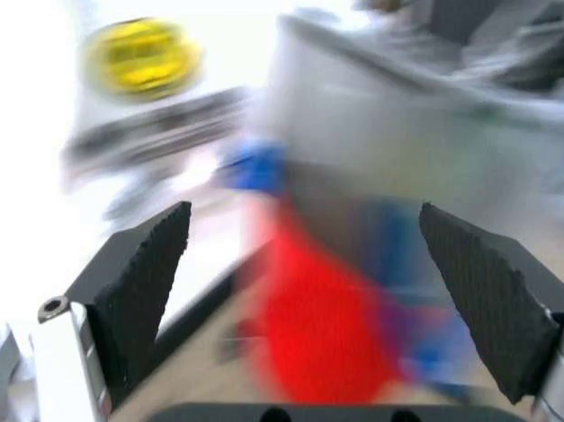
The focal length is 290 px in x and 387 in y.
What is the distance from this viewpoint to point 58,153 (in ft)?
1.001

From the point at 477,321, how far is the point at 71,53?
0.387 m

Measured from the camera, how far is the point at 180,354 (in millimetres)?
513

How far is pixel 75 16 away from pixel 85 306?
331 mm

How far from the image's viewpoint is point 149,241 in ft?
0.306

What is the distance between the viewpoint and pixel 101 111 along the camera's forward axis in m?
0.337

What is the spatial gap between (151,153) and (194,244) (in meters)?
0.156

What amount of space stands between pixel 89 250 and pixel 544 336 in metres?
0.379

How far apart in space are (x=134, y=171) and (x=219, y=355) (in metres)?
0.280

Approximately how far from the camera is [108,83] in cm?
33.4

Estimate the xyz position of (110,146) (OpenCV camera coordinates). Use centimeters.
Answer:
(-20.7, -5.8, 34.9)

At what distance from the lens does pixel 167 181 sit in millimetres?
404

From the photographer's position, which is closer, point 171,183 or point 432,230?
point 432,230

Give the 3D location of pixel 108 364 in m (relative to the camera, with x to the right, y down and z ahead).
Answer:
(-0.046, 0.030, 0.076)

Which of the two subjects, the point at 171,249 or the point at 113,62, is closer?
the point at 171,249

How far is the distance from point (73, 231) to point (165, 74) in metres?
0.173

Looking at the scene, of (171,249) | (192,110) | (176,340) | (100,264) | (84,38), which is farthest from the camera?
(176,340)

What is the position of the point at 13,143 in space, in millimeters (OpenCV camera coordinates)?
(-273, -52, 293)

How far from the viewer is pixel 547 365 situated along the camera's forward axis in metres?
0.072

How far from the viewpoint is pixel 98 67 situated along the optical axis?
32.4 cm

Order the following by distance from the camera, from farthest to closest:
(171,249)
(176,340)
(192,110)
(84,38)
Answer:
(176,340) → (192,110) → (84,38) → (171,249)

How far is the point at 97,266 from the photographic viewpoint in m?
0.083

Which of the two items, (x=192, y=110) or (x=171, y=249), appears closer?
(x=171, y=249)
